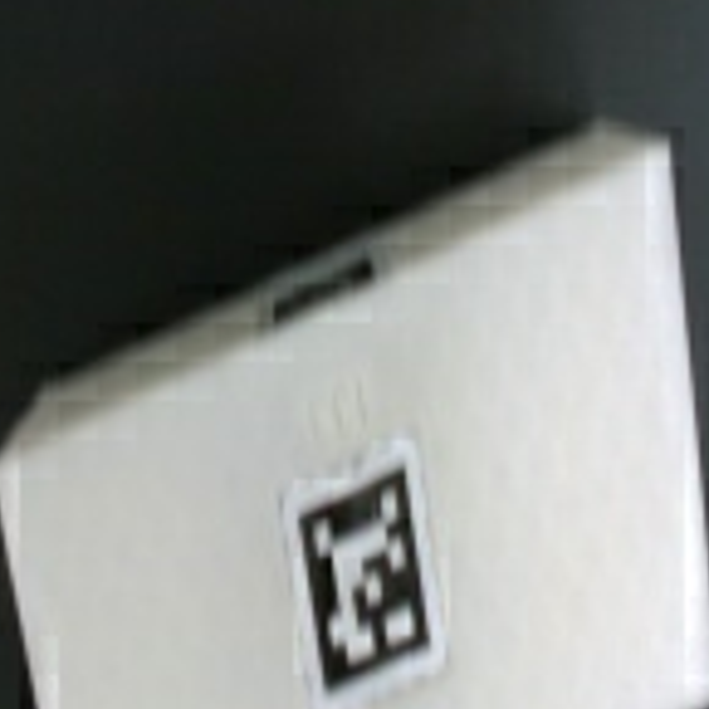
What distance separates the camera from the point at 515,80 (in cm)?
16.2

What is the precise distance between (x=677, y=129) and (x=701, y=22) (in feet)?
0.043

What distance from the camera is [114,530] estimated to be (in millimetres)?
137

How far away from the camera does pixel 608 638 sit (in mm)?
145

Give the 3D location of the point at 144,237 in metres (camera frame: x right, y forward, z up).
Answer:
(-0.044, 0.159, 0.014)

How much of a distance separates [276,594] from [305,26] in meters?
0.065

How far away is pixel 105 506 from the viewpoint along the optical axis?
0.136m

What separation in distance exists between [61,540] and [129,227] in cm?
4.1

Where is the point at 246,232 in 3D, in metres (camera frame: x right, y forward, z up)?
(-0.023, 0.161, 0.014)

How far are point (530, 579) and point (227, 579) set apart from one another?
5.5 cm

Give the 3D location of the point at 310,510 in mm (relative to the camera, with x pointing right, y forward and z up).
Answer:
(-8, 139, -16)

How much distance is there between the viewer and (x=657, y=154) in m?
0.136

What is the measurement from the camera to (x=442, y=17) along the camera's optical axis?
159 mm

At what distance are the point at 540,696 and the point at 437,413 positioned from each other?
36mm

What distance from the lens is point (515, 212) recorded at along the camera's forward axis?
0.449ft

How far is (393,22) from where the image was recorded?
6.24 inches

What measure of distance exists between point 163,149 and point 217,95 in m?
0.013

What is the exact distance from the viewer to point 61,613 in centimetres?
13.8
